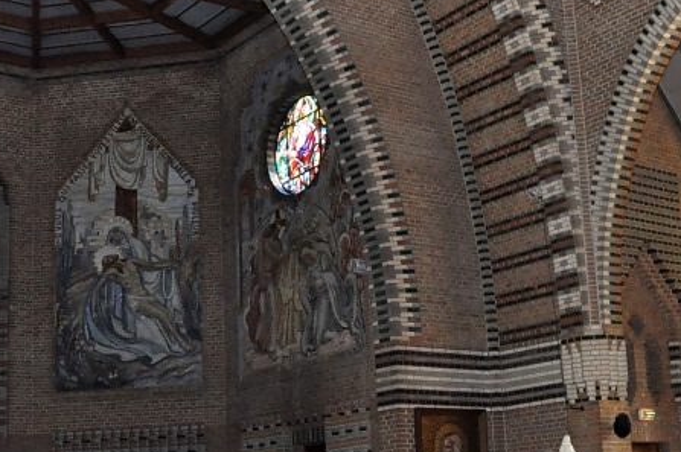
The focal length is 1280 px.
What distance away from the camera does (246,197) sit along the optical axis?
21.5 meters

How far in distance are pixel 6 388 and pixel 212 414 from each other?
355cm

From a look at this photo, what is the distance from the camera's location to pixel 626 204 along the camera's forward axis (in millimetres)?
16963

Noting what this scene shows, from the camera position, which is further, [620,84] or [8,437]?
[8,437]

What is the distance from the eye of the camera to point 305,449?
19.5 metres

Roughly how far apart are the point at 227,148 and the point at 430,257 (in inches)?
245

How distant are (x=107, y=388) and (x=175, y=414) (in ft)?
4.20

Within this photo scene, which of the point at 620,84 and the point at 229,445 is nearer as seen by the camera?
the point at 620,84

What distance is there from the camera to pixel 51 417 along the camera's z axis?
21.6m

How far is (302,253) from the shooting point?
19905 mm

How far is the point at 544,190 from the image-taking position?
1669 centimetres

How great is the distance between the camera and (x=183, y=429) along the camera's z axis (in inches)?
841

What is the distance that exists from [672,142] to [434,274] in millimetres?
4682

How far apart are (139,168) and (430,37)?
701cm

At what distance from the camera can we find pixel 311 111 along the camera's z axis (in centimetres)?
2036

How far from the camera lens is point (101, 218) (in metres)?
22.4

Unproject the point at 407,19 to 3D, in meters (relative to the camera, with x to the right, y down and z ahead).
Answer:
(0.92, -2.85, 17.81)

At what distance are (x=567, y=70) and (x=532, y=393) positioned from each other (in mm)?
4243

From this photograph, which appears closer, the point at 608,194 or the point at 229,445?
the point at 608,194

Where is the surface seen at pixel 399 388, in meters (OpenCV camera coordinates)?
(0.78, 2.13, 16.63)

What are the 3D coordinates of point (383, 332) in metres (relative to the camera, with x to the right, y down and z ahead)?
(0.56, 1.41, 16.87)
